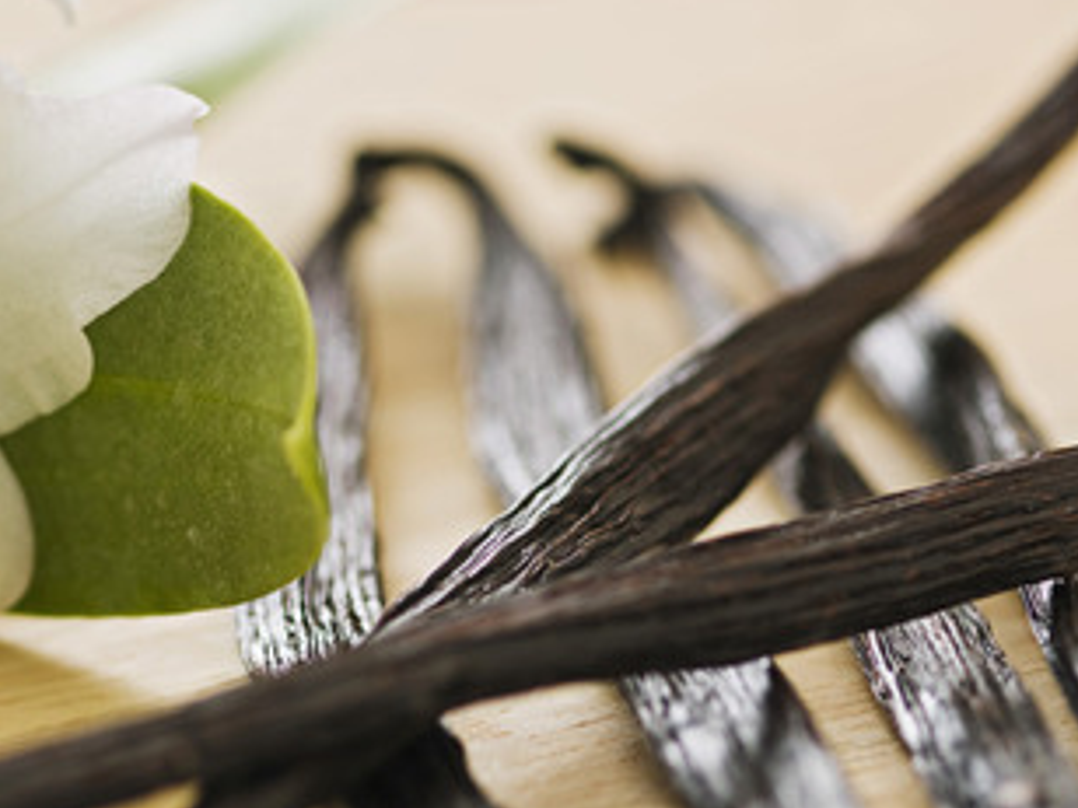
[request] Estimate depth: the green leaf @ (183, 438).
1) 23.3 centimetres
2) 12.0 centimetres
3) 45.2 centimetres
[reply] 1
